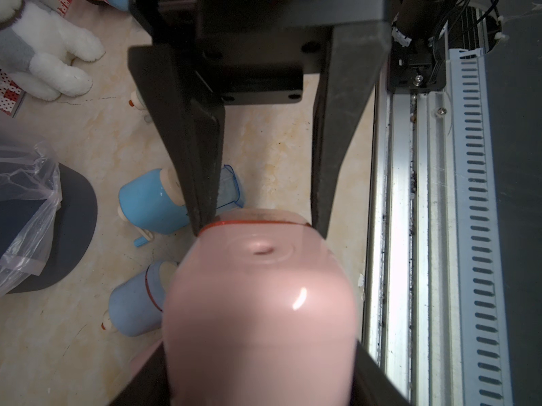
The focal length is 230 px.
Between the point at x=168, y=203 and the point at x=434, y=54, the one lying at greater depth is the point at x=434, y=54.
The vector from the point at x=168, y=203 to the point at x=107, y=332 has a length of 202mm.
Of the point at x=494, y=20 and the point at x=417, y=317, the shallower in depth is the point at x=417, y=317.
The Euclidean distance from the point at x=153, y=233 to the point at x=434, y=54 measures 468mm.
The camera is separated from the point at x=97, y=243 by 347mm.
